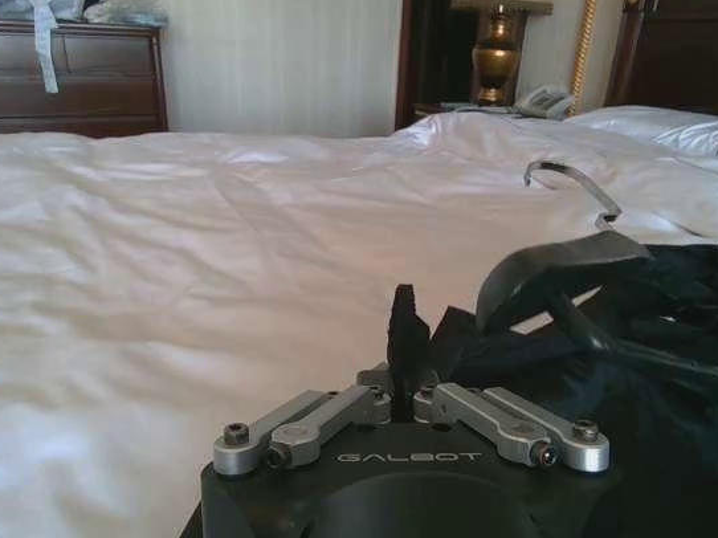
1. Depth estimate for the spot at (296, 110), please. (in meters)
3.385 m
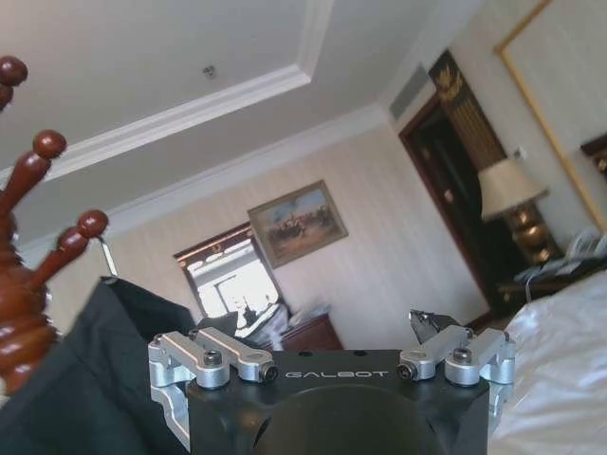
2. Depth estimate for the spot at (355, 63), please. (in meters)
2.950 m
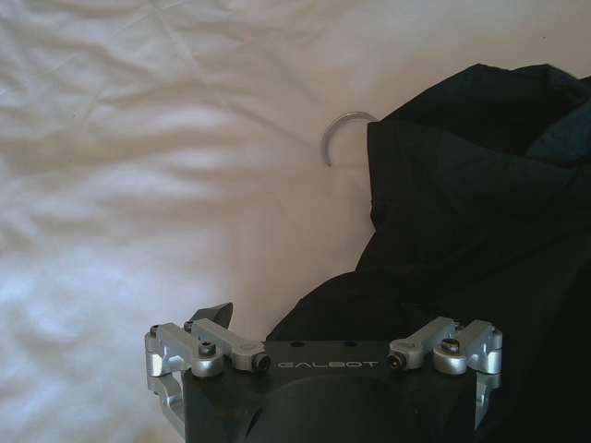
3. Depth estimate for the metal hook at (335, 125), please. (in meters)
0.303 m
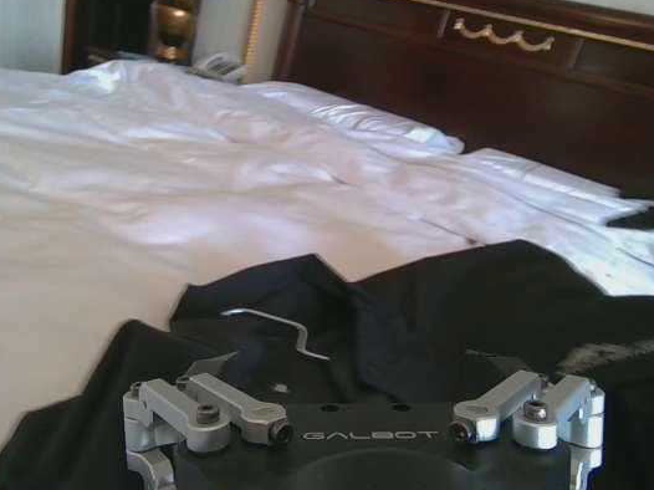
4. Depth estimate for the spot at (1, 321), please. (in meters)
0.318 m
